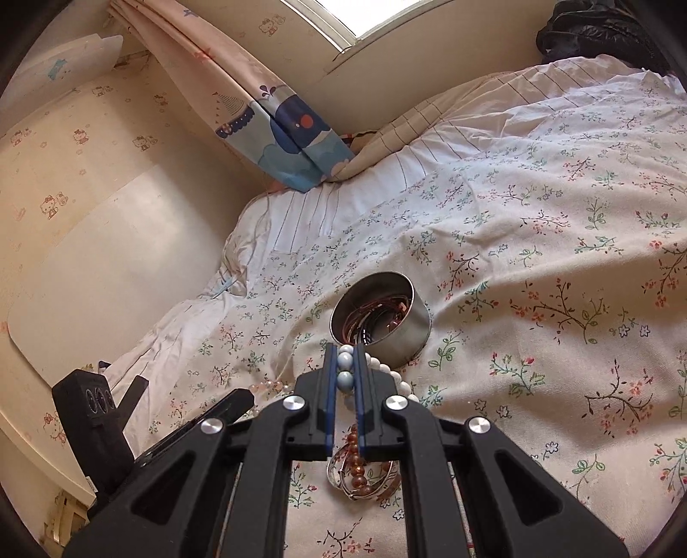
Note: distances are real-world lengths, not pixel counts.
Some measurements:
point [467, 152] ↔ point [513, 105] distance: 22.3 centimetres
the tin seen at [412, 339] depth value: 24.5 centimetres
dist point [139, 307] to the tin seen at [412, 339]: 86.6 centimetres
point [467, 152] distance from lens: 48.0 centimetres
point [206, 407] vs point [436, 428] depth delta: 30.1 centimetres
